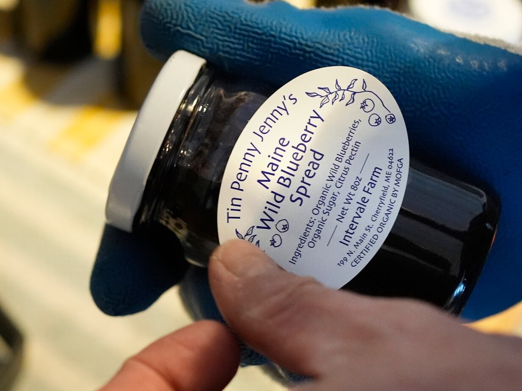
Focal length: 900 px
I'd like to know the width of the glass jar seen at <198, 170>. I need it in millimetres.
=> 56
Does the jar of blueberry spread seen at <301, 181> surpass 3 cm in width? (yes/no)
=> Yes
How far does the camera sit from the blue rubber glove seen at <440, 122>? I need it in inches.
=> 11.8
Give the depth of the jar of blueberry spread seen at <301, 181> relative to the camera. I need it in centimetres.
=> 26.1
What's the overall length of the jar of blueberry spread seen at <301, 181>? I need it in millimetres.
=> 111
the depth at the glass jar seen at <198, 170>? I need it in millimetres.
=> 265
